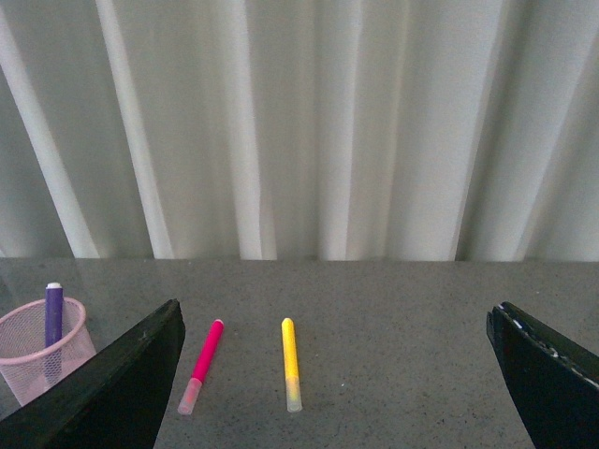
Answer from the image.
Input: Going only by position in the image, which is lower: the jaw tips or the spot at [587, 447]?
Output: the spot at [587, 447]
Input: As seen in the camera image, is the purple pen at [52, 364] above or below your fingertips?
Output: below
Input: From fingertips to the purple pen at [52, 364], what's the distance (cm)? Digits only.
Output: 35.8
